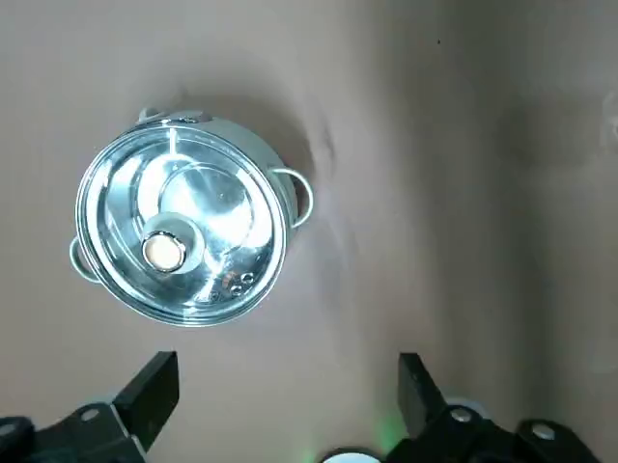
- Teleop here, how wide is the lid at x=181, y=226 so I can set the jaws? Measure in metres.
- That'd be about 0.245 metres.
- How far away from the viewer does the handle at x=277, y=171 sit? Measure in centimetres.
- Approximately 45.2 centimetres.
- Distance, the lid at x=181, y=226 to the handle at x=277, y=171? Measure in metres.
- I'd say 0.130 metres.
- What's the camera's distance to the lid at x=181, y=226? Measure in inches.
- About 15.8 inches.
